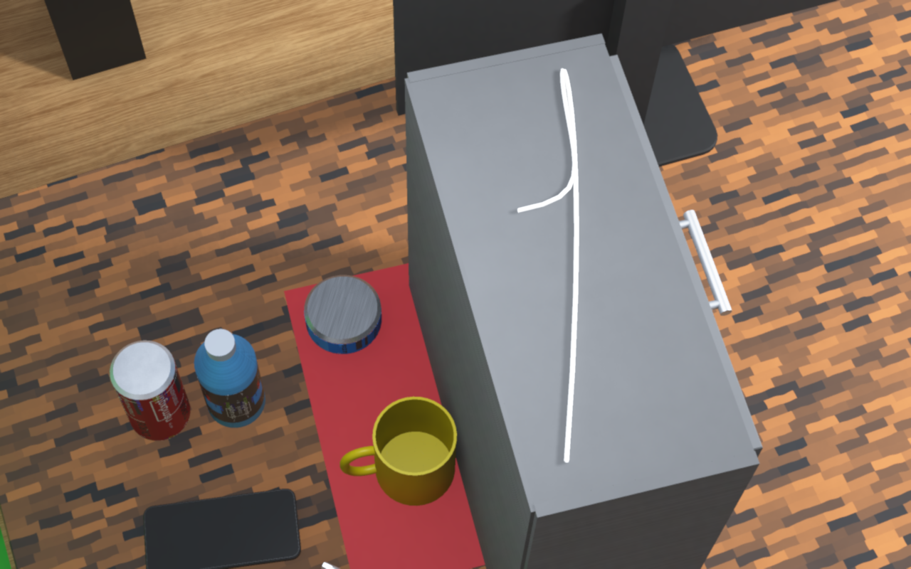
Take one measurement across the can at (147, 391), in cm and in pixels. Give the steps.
Physical size ≈ 6.3 cm
Endpoints: (122, 403), (179, 377)
Size in pixels = √((179 - 122)² + (403 - 377)²) = 63 px
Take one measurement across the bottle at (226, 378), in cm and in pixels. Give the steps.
Physical size ≈ 6.1 cm
Endpoints: (200, 386), (258, 369)
Size in pixels = √((258 - 200)² + (386 - 369)²) = 60 px
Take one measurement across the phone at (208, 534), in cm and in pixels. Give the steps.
Physical size ≈ 15.9 cm
Endpoints: (145, 543), (298, 523)
Size in pixels = √((298 - 145)² + (543 - 523)²) = 154 px
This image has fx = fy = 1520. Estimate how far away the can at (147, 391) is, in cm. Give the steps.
Depth = focal length × physical size / size in pixels = 1520 × 6.3 / 63 = 152.0 cm
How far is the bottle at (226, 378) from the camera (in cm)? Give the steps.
Depth = focal length × physical size / size in pixels = 1520 × 6.1 / 60 = 154.5 cm
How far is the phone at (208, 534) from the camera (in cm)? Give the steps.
Depth = focal length × physical size / size in pixels = 1520 × 15.9 / 154 = 156.9 cm
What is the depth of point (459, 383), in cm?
145.7
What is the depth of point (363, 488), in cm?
161.6
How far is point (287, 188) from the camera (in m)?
1.783
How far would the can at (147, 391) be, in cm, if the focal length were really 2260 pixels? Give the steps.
Depth = focal length × physical size / size in pixels = 2260 × 6.3 / 63 = 226.0 cm
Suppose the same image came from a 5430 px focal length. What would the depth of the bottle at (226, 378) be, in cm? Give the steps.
Depth = focal length × physical size / size in pixels = 5430 × 6.1 / 60 = 552.0 cm
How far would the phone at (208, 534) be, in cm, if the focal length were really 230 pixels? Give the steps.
Depth = focal length × physical size / size in pixels = 230 × 15.9 / 154 = 23.7 cm
